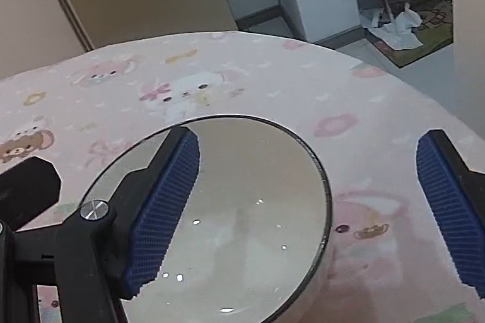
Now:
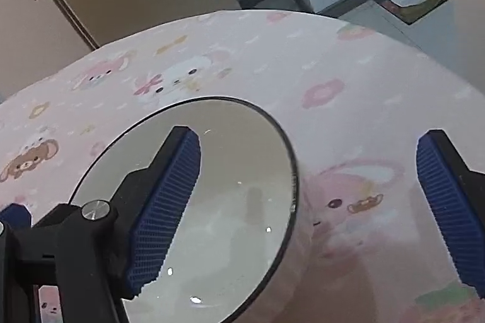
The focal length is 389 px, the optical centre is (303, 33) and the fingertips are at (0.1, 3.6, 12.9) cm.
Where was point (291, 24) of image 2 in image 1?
[305, 55]
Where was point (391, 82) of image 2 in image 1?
[401, 122]
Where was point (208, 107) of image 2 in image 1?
[226, 123]
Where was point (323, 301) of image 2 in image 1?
[326, 319]
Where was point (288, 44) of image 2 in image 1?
[302, 74]
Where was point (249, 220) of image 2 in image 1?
[260, 237]
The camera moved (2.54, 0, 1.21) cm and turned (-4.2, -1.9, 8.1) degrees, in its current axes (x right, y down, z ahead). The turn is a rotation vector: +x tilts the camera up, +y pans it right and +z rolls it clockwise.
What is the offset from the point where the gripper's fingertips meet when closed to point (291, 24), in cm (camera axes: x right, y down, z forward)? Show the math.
In image 1: (305, 55)
Lens distortion: small
With the camera's turn undone = (305, 55) rotated by (4.2, 1.9, -8.1) degrees = (319, 25)
Parallax in x = 319 - 291 = 28 px
Pixels from centre = 319 - 303 = 16 px
Depth = (focal length × move right - pixels from centre × move ahead) / parallax = (389 × 2.54 - 16 × 1.21) / 28 = (988.06 - 19.36) / 28 = 968.7 / 28 = 34.6 cm
Right of the camera = (x - centre x) × depth / focal length = (291 - 303) × 34.6 / 389 = -1.1 cm
Down from the camera = (y - centre y) × depth / focal length = (24 - 33) × 34.6 / 389 = -0.8 cm
From the fingertips = (right, down, depth) - fingertips = (-1.1, -0.8, 34.6) - (0.1, 3.6, 12.9) = (-1.2, -4.4, 21.7) cm
Between the fingers? no
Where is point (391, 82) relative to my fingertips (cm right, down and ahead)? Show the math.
In image 1: (401, 122)
Lens distortion: too large to triangulate
Estimated depth ≈ 24.1 cm
Right of the camera ≈ 5.6 cm
Down from the camera ≈ 3.1 cm
From the fingertips = (right, down, depth) - fingertips = (5.6, 3.1, 24.1) - (0.1, 3.6, 12.9) = (5.5, -0.5, 11.2) cm
Between the fingers? no
